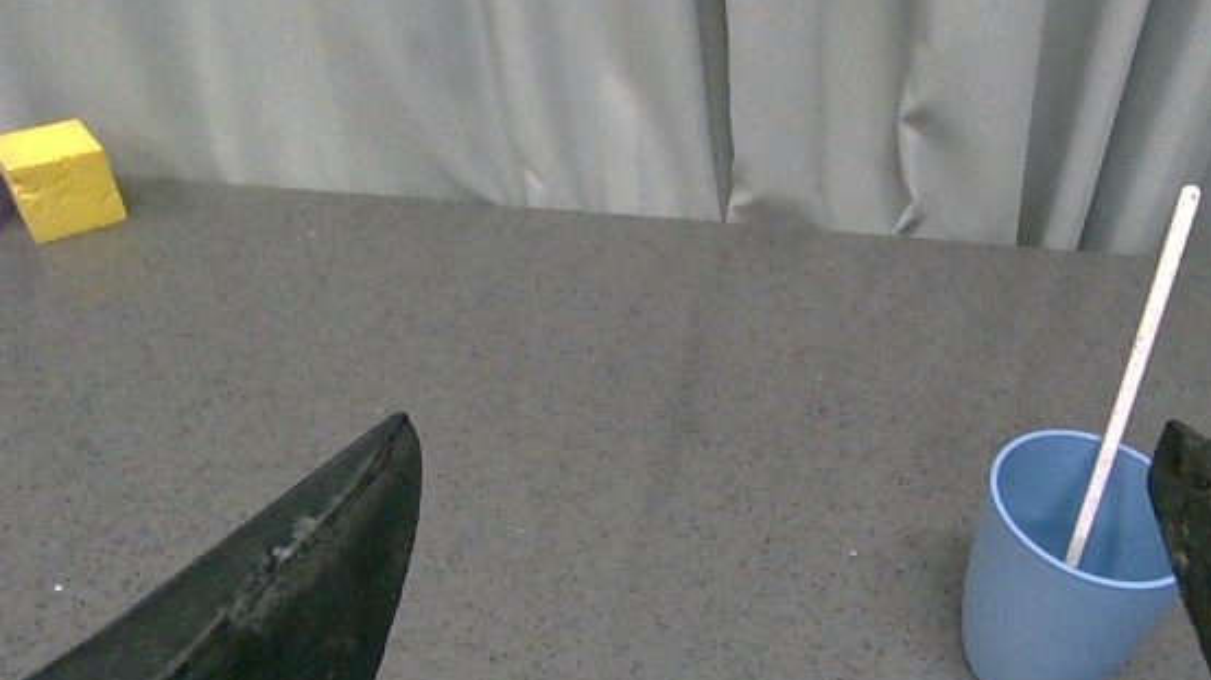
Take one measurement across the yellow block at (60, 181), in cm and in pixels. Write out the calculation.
Real size ≈ 8.0 cm
Opposite edges: (42, 127), (77, 233)
Apparent size = sqrt((77 - 42)^2 + (233 - 127)^2) = 112 px
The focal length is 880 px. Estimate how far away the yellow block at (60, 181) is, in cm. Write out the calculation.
Distance from the camera = focal length * real size / apparent size = 880 * 8.0 / 112 = 62.9 cm
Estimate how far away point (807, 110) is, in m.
0.639
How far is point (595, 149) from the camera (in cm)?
67.2
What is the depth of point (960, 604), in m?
0.403
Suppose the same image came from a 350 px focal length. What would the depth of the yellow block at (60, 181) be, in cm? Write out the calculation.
Distance from the camera = focal length * real size / apparent size = 350 * 8.0 / 112 = 25.0 cm
